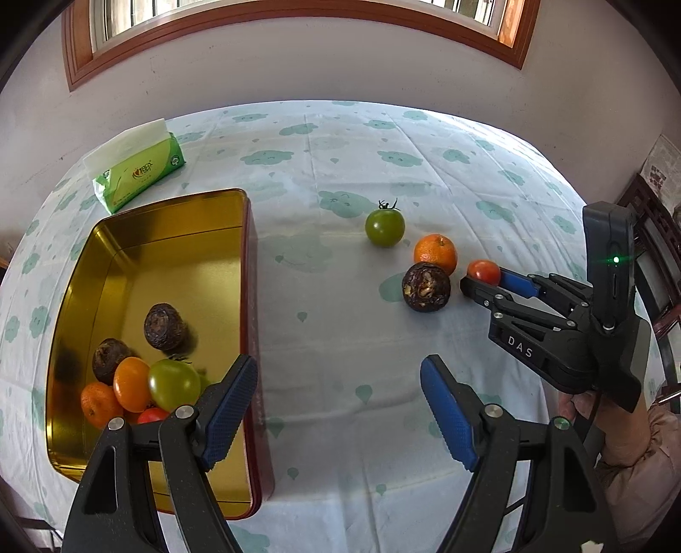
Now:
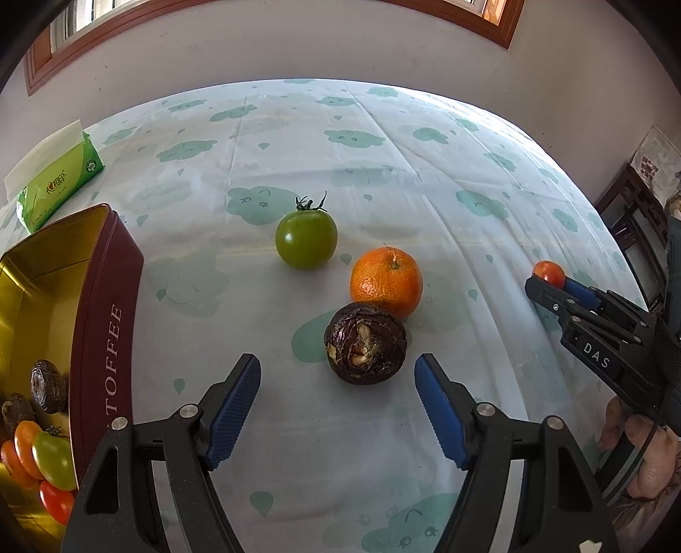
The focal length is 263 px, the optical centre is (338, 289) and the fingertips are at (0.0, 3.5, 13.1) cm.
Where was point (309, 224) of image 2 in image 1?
[389, 218]
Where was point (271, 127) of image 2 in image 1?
[335, 145]
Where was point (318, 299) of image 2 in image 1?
[392, 265]
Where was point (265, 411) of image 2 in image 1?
[364, 331]
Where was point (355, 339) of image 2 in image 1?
[422, 280]
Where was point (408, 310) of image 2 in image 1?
[450, 270]
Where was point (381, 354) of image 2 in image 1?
[437, 289]
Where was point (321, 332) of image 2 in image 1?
[399, 281]
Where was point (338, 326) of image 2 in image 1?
[412, 273]
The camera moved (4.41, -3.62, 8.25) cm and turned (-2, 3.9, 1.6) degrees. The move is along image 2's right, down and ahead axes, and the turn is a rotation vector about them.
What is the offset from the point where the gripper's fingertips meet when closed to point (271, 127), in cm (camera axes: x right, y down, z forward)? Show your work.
Same point in image 1: (335, 145)
Lens distortion: too large to triangulate
Depth ≈ 25.4 cm
Right of the camera ≈ -7.8 cm
Down from the camera ≈ -18.6 cm
From the fingertips = (right, down, depth) − fingertips = (-7.8, -18.6, 25.4) − (0.0, 3.5, 13.1) = (-7.8, -22.1, 12.3) cm
Between the fingers? no
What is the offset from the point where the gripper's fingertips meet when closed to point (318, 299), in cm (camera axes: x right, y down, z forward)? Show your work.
Same point in image 1: (392, 265)
Lens distortion: small
With the camera's turn undone = (392, 265) rotated by (2, -3.9, -1.6) degrees = (373, 255)
Shift in x = 373 − 318 = 55 px
Pixels from centre = 373 − 338 = 35 px
Depth = (focal length × move right − pixels from centre × move ahead) ÷ shift = (263 × 4.41 − 35 × 8.25) ÷ 55 = (1159.83 − 288.75) ÷ 55 = 871.08 ÷ 55 = 15.8 cm
Right of the camera = (x − centre x) × depth ÷ focal length = (318 − 338) × 15.8 ÷ 263 = -1.2 cm
Down from the camera = (y − centre y) × depth ÷ focal length = (299 − 289) × 15.8 ÷ 263 = 0.6 cm
From the fingertips = (right, down, depth) − fingertips = (-1.2, 0.6, 15.8) − (0.0, 3.5, 13.1) = (-1.2, -2.9, 2.7) cm
Between the fingers? no
